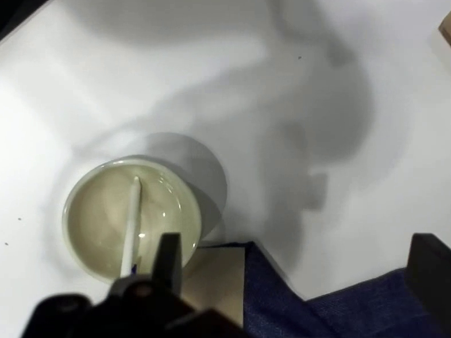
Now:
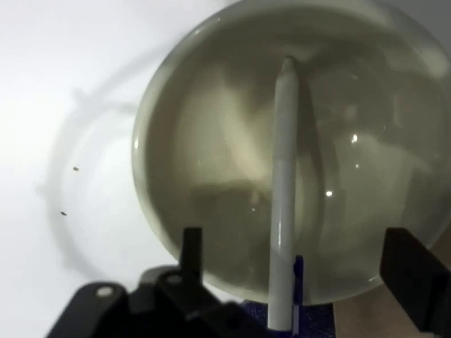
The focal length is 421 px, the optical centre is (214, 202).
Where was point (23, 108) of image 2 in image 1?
out of view
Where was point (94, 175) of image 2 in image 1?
[27, 223]
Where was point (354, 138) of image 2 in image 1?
[164, 213]
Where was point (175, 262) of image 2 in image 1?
[68, 275]
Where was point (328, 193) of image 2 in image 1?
[150, 237]
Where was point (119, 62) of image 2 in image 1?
[50, 168]
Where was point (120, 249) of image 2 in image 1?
[36, 266]
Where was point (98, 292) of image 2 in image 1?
on the gripper
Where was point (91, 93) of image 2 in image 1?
[33, 181]
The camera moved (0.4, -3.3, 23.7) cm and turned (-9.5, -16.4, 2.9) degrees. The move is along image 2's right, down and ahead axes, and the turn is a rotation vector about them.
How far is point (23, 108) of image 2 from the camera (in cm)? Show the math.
Match in image 1: out of view, so can't triangulate
Depth by eye ≈ 22.1 cm
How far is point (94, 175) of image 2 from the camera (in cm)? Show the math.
Match in image 1: (27, 223)
Lens distortion: small
Without the rotation = (27, 223) rotated by (9.5, 16.4, -2.9) degrees = (157, 159)
Shift in x = 157 - 94 = 63 px
Pixels from centre = 157 - 214 = -57 px
Depth = (focal length · move right - pixels from centre · move ahead) / shift = (421 · 0.4 - (-57) · 23.7) / 63 = (168.4 - (-1350.9)) / 63 = 1519.3 / 63 = 24.1 cm
